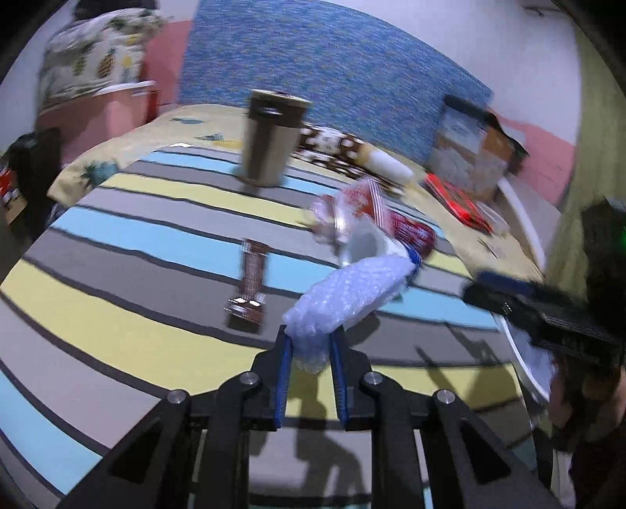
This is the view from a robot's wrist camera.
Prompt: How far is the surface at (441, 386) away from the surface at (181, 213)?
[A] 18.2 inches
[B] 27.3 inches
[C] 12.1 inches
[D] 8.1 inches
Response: C

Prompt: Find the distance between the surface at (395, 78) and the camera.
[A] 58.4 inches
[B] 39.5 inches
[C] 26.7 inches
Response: B

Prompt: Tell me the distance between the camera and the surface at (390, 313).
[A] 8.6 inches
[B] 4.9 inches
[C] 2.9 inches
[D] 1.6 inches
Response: A

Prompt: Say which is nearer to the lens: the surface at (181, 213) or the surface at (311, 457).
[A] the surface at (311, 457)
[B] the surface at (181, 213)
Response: A

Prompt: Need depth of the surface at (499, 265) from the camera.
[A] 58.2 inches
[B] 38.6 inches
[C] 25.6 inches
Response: C

